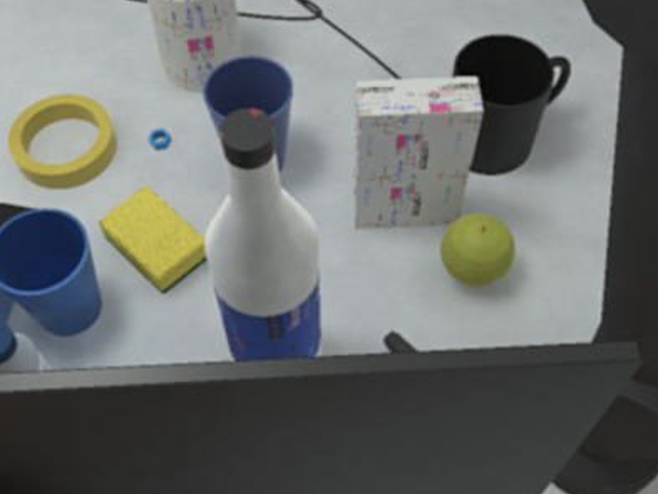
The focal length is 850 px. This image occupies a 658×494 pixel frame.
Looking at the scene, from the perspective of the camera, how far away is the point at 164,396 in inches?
11.02

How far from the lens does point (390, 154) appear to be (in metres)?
0.699

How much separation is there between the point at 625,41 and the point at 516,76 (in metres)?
0.509

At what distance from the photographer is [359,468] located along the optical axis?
35.8 centimetres

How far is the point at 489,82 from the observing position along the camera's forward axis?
2.754 ft

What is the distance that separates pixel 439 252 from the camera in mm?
779

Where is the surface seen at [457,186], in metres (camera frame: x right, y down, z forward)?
(0.112, -0.052, 0.741)

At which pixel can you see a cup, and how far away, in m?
(44, 263), 0.732 m

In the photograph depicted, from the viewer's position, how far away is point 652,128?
1.207 ft

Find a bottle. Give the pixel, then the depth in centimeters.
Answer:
[263,250], 52.8 centimeters

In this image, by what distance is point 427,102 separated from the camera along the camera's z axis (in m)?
0.661

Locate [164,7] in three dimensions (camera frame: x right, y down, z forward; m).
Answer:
(-0.151, -0.221, 0.784)

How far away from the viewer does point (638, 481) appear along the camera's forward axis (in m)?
0.632
